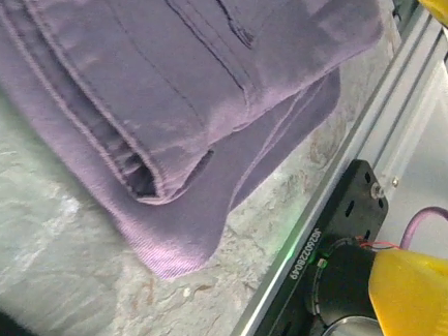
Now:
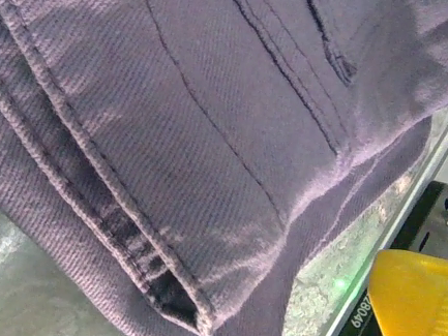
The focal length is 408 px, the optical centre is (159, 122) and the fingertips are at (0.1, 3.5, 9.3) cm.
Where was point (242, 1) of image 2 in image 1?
out of view
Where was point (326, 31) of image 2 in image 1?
[229, 14]
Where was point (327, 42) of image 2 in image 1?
[230, 21]
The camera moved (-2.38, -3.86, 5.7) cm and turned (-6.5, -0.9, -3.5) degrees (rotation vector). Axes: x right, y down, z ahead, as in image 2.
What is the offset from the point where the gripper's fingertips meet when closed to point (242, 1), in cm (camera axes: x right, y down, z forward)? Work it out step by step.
Same point in image 1: out of view, so can't triangulate
Depth by eye ≈ 11.8 cm
Right of the camera = (x − centre x) × depth / focal length = (242 − 159) × 11.8 / 408 = 2.4 cm
Down from the camera = (y − centre y) × depth / focal length = (1 − 122) × 11.8 / 408 = -3.5 cm
From the fingertips = (right, down, depth) − fingertips = (2.4, -3.5, 11.8) − (0.1, 3.5, 9.3) = (2.3, -7.0, 2.5) cm
If I closed now, would that point be between the fingertips? no
